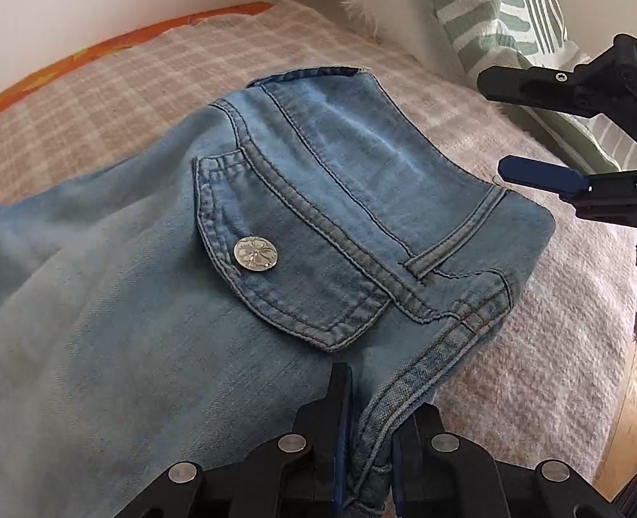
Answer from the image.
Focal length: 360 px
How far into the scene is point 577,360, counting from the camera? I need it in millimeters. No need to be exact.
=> 164 millimeters
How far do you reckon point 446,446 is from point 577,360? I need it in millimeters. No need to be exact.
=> 158 millimeters
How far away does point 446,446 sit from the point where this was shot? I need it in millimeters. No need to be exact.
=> 68 millimeters
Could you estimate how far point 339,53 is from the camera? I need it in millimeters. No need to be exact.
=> 328 millimeters
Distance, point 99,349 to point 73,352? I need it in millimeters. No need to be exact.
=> 13 millimeters
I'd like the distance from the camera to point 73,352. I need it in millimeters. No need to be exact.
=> 110 millimeters
